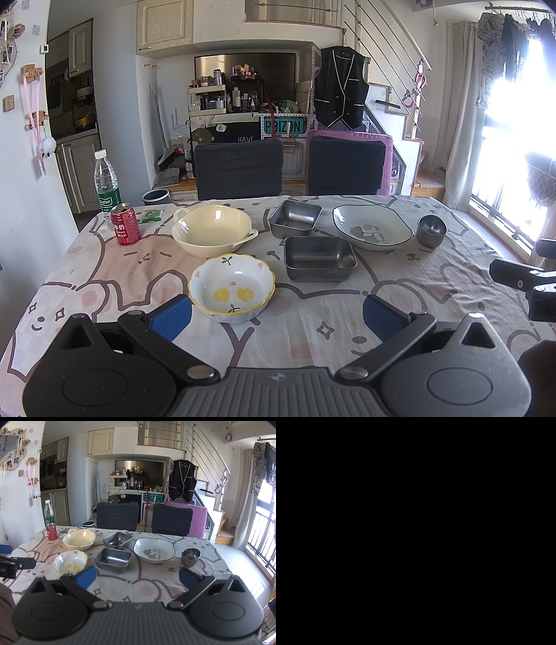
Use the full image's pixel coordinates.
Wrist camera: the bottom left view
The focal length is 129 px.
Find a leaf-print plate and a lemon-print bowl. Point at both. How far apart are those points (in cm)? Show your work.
Leaf-print plate: at (154, 550), depth ≈ 64.2 cm
Lemon-print bowl: at (70, 561), depth ≈ 49.6 cm
Gap in the image plane ≈ 37.8 cm
Depth gap = 64.2 - 49.6 = 14.6 cm
Distance = sqrt(gap in the image plane^2 + depth gap^2) = sqrt(37.8^2 + 14.6^2) = 40.5 cm
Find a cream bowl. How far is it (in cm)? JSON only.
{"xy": [79, 539], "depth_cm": 65.5}
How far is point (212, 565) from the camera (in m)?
0.538
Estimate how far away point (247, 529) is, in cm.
198.7
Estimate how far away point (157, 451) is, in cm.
172.2
